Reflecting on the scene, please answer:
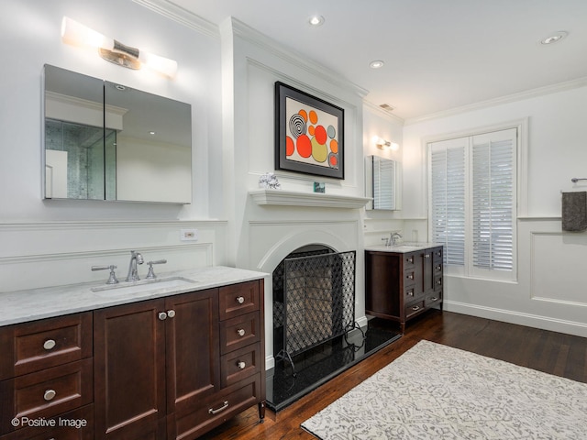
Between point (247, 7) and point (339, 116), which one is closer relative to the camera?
point (247, 7)

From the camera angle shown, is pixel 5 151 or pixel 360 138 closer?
pixel 5 151

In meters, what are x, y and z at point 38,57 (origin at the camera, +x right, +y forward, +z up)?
(-1.37, 1.71, 0.88)

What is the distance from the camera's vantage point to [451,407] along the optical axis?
2.13 m

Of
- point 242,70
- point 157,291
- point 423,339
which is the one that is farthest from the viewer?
point 423,339

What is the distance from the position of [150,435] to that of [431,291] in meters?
3.52

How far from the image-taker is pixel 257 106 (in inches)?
104

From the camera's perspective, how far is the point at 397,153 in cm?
470

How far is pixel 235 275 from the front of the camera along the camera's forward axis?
6.59 feet

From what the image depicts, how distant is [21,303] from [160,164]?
108 centimetres

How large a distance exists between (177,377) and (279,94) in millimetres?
2256

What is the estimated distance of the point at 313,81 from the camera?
3105 mm

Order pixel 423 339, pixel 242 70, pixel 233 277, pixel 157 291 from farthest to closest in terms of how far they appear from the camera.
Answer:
pixel 423 339, pixel 242 70, pixel 233 277, pixel 157 291

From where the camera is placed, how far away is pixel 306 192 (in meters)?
2.73

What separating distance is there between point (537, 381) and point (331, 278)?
181cm

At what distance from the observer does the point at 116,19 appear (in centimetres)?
200

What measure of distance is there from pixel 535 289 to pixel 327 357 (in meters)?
2.73

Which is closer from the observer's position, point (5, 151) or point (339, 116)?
point (5, 151)

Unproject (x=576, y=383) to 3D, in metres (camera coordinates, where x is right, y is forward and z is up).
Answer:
(2.16, 2.42, -1.25)

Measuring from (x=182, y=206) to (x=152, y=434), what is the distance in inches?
53.3

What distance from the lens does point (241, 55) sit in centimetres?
249

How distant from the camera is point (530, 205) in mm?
3764

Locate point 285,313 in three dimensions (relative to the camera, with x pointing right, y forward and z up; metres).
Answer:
(-0.06, 2.62, -0.77)
